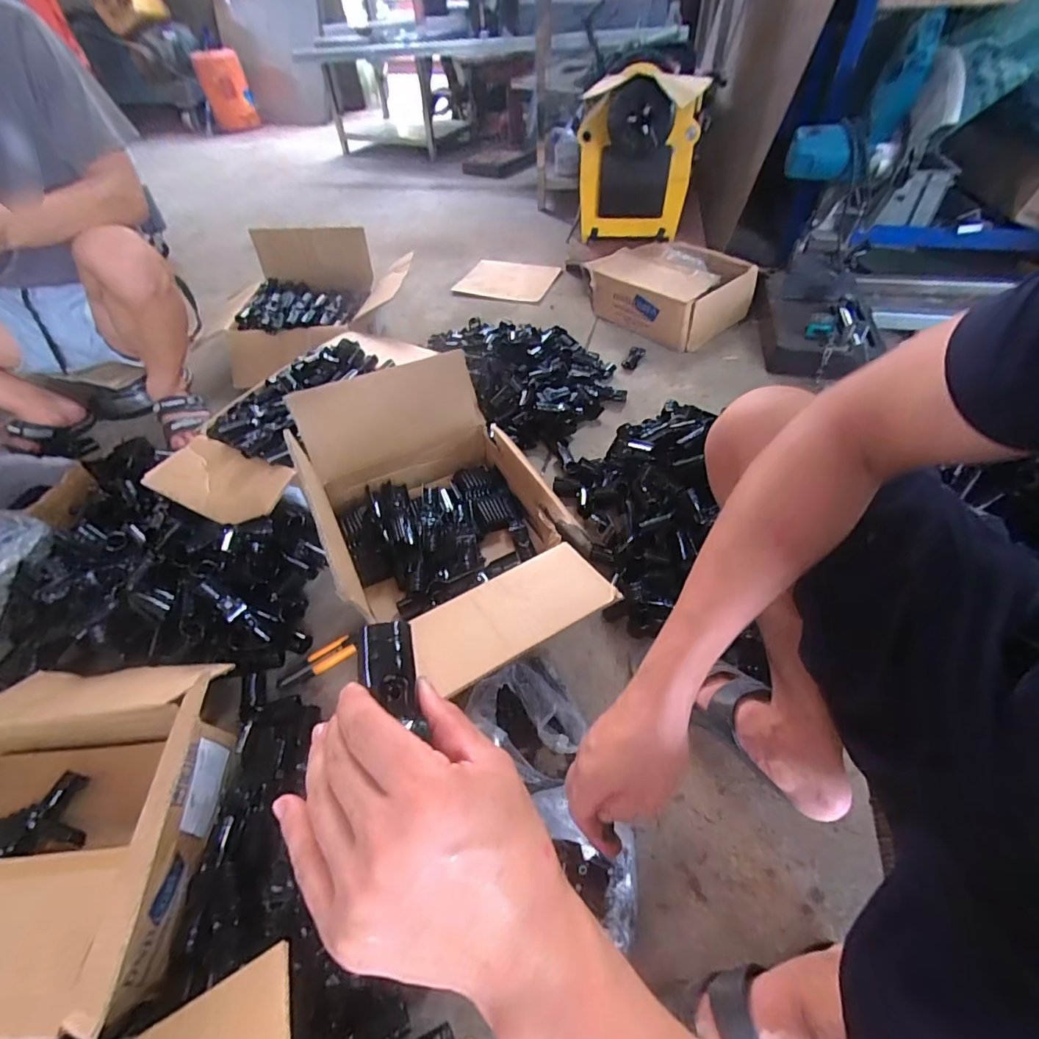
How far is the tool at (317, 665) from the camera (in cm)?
76.5
